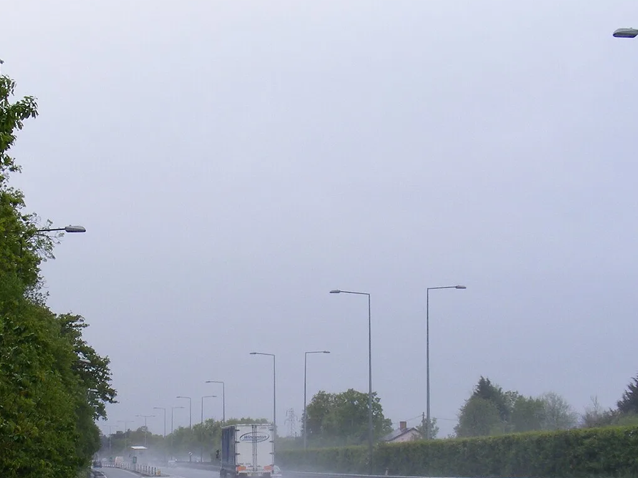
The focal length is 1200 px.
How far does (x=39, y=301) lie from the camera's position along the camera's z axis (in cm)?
3829

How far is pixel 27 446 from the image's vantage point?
25.0 m

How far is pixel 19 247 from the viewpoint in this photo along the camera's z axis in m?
20.5

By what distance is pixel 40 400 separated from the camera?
27688 millimetres

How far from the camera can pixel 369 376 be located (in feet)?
234

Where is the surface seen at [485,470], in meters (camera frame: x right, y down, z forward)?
(8.73, 12.17, 63.66)

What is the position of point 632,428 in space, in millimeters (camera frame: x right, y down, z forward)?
(11954, 7293, 47133)

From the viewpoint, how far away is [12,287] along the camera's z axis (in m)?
24.1

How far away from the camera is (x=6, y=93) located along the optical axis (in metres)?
11.7

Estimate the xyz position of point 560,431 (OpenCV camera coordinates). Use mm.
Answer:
(10624, 8531, 53991)

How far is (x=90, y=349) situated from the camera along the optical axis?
193 feet

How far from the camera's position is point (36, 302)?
36.5 meters
